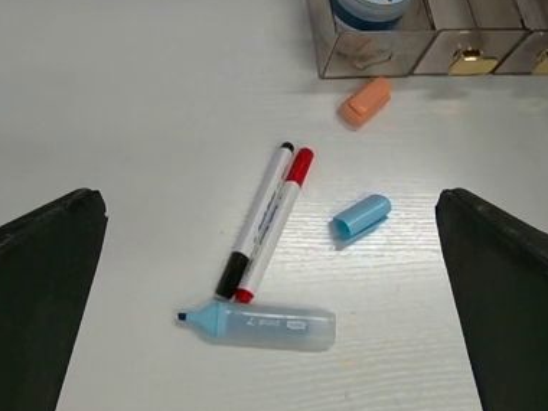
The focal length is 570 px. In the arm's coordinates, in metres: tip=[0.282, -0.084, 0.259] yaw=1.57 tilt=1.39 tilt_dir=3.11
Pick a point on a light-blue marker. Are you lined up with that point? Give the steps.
Light-blue marker: at (224, 323)
Where the gripper would land, going straight down: (218, 344)
Error right in the image ≈ 0.003 m
Error up in the image ≈ 0.010 m
Image right, in the arm's axes = (cos(yaw), sin(yaw)) = (cos(1.57), sin(1.57)) = (0.001, 1.000)
Image up, in the arm's axes = (-sin(yaw), cos(yaw)) = (-1.000, 0.001)
Move = error right × image right + error up × image up = 0.003 × (0.001, 1.000) + 0.010 × (-1.000, 0.001) = (-0.010, 0.003) m
New position = tip + move = (0.282, -0.084) + (-0.010, 0.003) = (0.272, -0.081) m
Distance to move = √((-0.010)² + 0.003²) = 0.010 m
Lined up (within 0.02 m)? 0.010 < 0.02, so yes
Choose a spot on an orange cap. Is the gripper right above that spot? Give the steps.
Orange cap: at (371, 97)
Where the gripper would land, going straight down: (218, 344)
Error right in the image ≈ 0.109 m
Error up in the image ≈ 0.183 m
Image right, in the arm's axes = (cos(yaw), sin(yaw)) = (cos(1.57), sin(1.57)) = (0.001, 1.000)
Image up, in the arm's axes = (-sin(yaw), cos(yaw)) = (-1.000, 0.001)
Move = error right × image right + error up × image up = 0.109 × (0.001, 1.000) + 0.183 × (-1.000, 0.001) = (-0.183, 0.109) m
New position = tip + move = (0.282, -0.084) + (-0.183, 0.109) = (0.099, 0.025) m
Distance to move = √((-0.183)² + 0.109²) = 0.213 m
Lined up (within 0.02 m)? 0.213 ≥ 0.02, so no
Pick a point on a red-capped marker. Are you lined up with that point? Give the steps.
Red-capped marker: at (273, 230)
Where the gripper would land, going straight down: (218, 344)
Error right in the image ≈ 0.034 m
Error up in the image ≈ 0.075 m
Image right, in the arm's axes = (cos(yaw), sin(yaw)) = (cos(1.57), sin(1.57)) = (0.001, 1.000)
Image up, in the arm's axes = (-sin(yaw), cos(yaw)) = (-1.000, 0.001)
Move = error right × image right + error up × image up = 0.034 × (0.001, 1.000) + 0.075 × (-1.000, 0.001) = (-0.075, 0.034) m
New position = tip + move = (0.282, -0.084) + (-0.075, 0.034) = (0.207, -0.050) m
Distance to move = √((-0.075)² + 0.034²) = 0.082 m
Lined up (within 0.02 m)? 0.082 ≥ 0.02, so no
